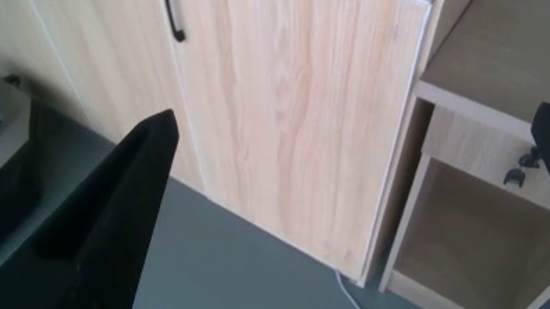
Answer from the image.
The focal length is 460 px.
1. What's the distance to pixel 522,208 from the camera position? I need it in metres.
1.034 meters
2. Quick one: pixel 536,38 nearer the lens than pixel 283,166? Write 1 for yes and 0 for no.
1
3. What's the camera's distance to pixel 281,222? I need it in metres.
1.018 meters
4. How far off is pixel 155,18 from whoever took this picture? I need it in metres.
0.781 meters
